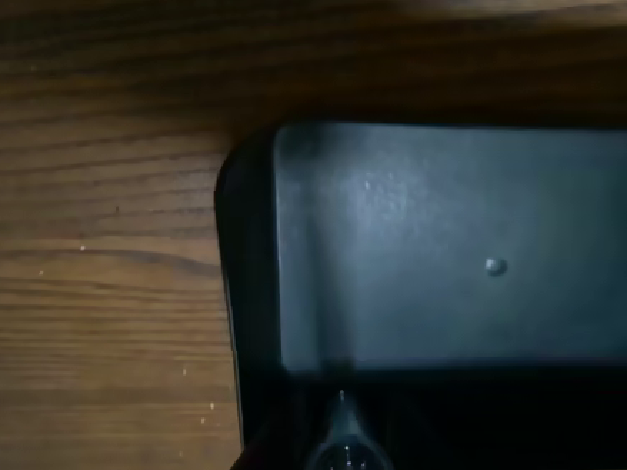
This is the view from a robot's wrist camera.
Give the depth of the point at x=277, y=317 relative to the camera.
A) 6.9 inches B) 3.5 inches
A
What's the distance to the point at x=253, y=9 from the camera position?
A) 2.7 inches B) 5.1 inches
B
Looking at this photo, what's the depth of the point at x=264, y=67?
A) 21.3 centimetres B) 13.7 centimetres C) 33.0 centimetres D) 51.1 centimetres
B
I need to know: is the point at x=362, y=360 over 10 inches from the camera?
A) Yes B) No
B
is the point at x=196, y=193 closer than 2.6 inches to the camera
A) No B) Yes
A
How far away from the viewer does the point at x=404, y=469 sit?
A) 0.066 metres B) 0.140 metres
A
